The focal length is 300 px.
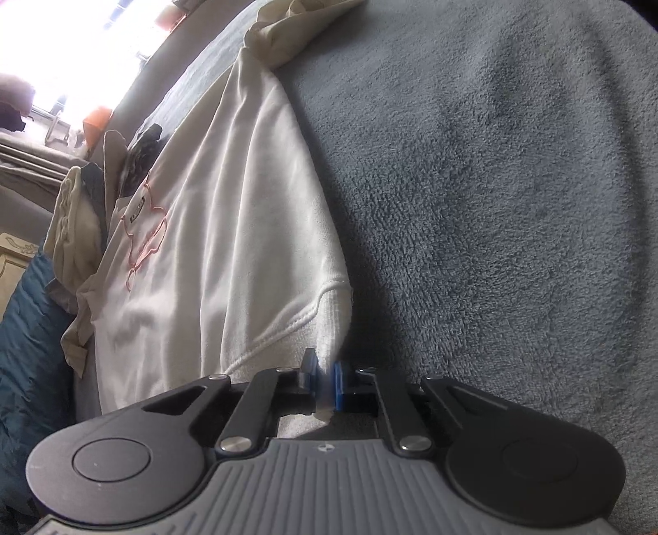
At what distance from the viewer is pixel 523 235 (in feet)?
0.380

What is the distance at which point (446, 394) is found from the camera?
0.077m

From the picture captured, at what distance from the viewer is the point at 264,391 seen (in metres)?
0.082

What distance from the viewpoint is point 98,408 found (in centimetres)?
41.5

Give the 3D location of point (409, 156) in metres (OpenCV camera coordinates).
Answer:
(0.047, -0.074, 0.161)

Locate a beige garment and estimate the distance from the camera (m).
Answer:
(296,24), 0.256 m

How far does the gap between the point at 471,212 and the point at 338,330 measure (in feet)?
0.273

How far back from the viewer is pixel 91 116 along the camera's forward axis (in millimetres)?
1220

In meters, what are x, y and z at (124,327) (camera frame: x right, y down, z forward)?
(-0.278, 0.055, 0.358)

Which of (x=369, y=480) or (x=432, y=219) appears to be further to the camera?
(x=432, y=219)

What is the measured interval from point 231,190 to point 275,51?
0.190m

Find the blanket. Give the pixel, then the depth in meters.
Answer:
(493, 205), 0.127 meters

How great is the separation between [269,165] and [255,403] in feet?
0.546

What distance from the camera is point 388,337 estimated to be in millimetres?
145

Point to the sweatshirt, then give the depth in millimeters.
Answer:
(214, 255), 238 millimeters

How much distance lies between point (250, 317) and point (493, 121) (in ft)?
0.565

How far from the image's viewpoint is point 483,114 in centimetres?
13.7

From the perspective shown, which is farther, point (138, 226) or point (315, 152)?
point (138, 226)

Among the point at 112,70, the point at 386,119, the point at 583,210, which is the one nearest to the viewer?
the point at 583,210

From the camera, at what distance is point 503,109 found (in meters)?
0.131
